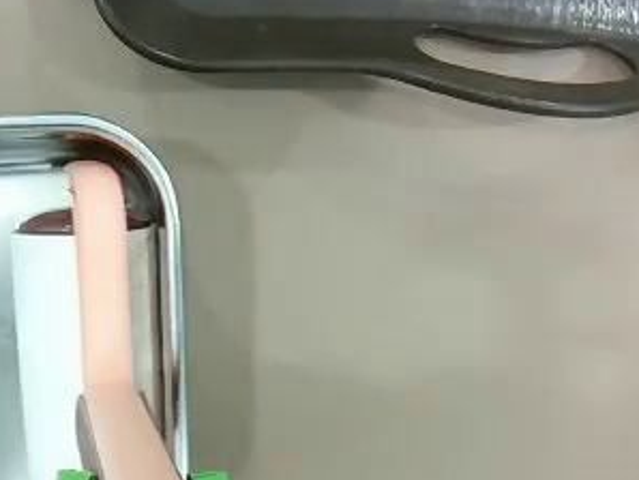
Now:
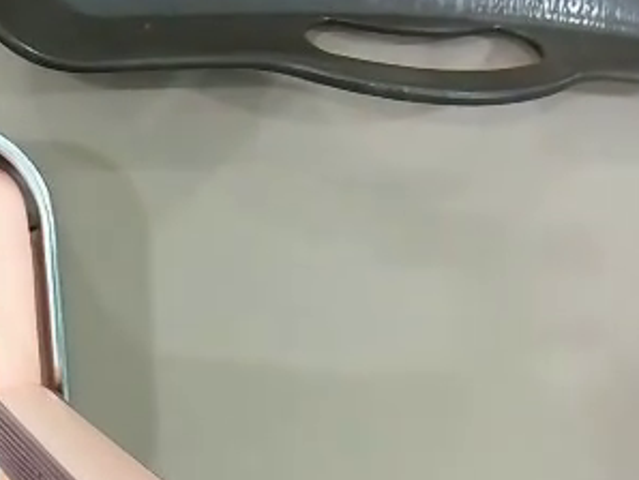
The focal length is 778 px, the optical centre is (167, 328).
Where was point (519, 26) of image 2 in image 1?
[612, 41]
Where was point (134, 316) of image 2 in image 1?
[237, 315]
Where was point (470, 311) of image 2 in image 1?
[559, 319]
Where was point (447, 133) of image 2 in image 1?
[542, 144]
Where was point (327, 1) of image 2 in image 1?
[431, 10]
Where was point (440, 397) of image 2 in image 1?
[527, 402]
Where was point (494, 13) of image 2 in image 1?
[588, 27]
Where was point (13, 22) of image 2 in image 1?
[132, 20]
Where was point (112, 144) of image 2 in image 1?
[221, 144]
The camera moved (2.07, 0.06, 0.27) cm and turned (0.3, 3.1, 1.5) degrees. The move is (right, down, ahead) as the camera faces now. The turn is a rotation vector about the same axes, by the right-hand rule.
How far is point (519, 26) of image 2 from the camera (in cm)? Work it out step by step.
Same point in image 1: (612, 41)
Lens distortion: too large to triangulate
Estimated depth ≈ 24.7 cm
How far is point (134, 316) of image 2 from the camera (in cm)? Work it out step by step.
Same point in image 1: (237, 315)
Lens distortion: small
With the camera's turn undone = (237, 315) rotated by (-0.3, -3.1, -1.5) degrees = (194, 318)
Disparity in x = 194 − 134 = 60 px
Pixels from centre = 194 − 167 = 27 px
Depth = (focal length × move right − pixels from centre × move ahead) / disparity = (778 × 2.07 − 27 × 0.27) / 60 = (1610.46 − 7.29) / 60 = 1603.17 / 60 = 26.7 cm
